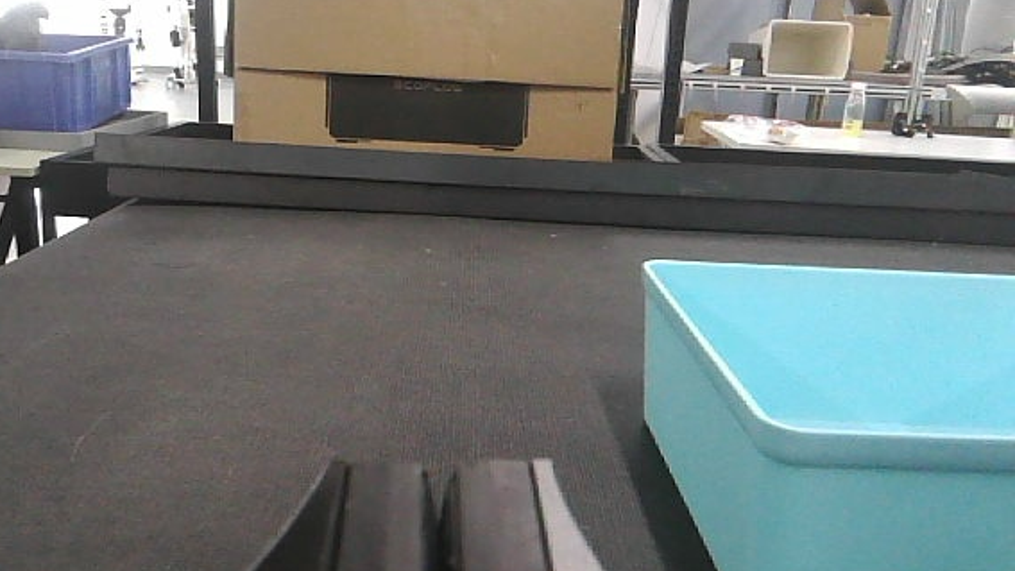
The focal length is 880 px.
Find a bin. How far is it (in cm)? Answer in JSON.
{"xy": [847, 432], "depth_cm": 32.0}
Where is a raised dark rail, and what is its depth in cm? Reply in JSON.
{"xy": [588, 172], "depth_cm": 105.7}
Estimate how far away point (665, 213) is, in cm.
106.0
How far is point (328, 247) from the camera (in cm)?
91.4
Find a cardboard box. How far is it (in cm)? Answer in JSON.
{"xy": [428, 54], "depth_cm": 107.4}
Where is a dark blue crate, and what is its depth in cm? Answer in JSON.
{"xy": [29, 77], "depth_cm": 177.6}
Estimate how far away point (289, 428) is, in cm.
51.6
